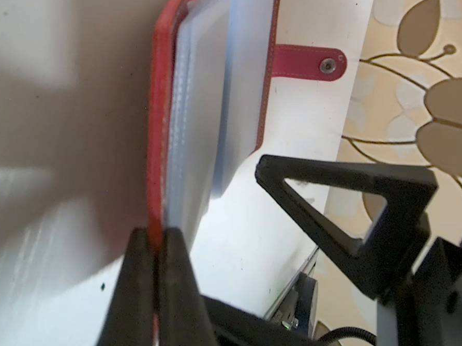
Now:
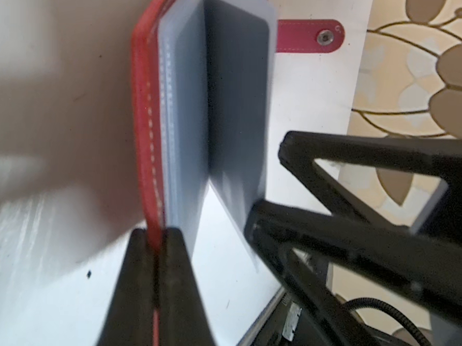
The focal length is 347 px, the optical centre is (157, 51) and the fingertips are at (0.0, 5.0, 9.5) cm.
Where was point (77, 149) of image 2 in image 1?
[91, 163]
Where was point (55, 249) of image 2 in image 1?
[59, 262]
